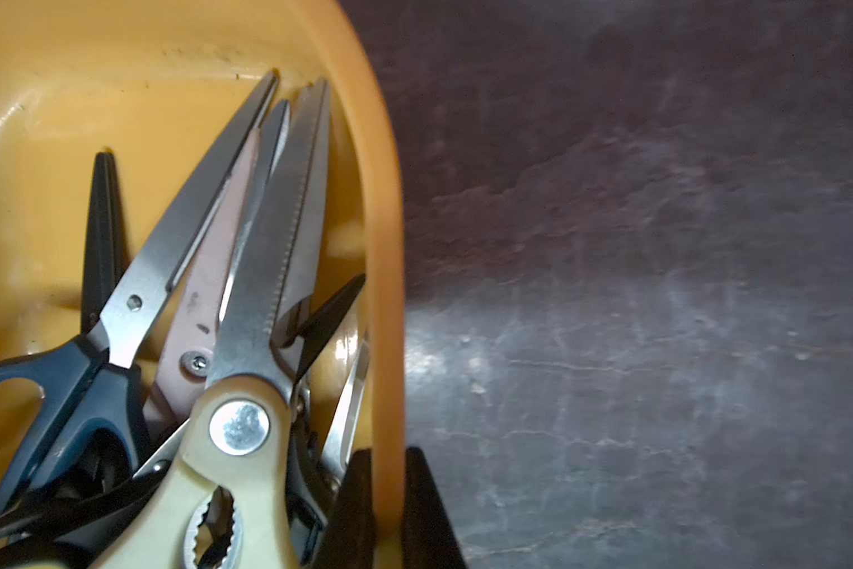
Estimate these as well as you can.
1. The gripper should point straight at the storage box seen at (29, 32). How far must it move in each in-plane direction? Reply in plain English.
Needs 4.5 inches left and 3.7 inches up to point at the storage box seen at (29, 32).
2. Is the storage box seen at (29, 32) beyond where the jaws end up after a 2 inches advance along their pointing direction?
yes
